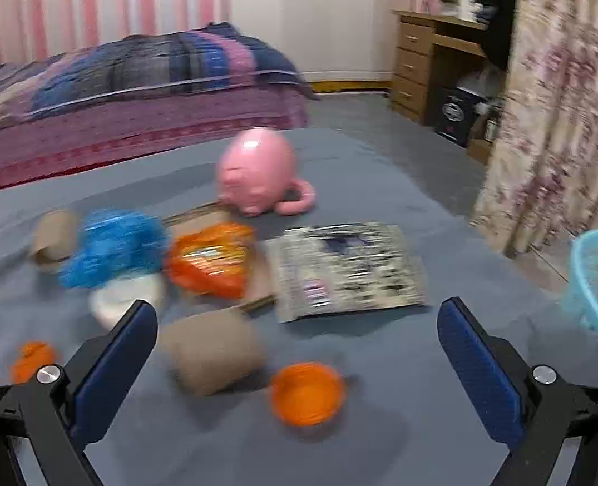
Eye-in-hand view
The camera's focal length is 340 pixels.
camera depth of the spot at pixel 125,23 (mm) = 2188
closer: the spot at pixel 14,99 or the spot at pixel 430,74 = spot at pixel 14,99
the spot at pixel 230,92 distance from the spot at pixel 430,74 (mm) = 1373
